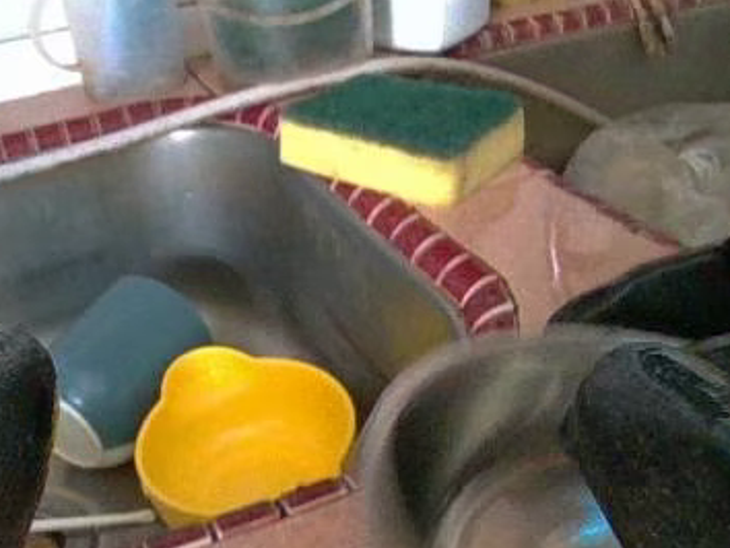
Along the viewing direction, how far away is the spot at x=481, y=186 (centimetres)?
Maybe 39.3 centimetres.

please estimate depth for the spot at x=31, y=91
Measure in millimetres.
Roughly 538 millimetres.

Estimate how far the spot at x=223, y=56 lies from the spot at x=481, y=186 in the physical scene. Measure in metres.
My estimate is 0.194 metres.

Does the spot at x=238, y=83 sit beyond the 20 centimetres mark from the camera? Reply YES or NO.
YES.

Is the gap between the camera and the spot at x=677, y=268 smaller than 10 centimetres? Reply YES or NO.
NO.

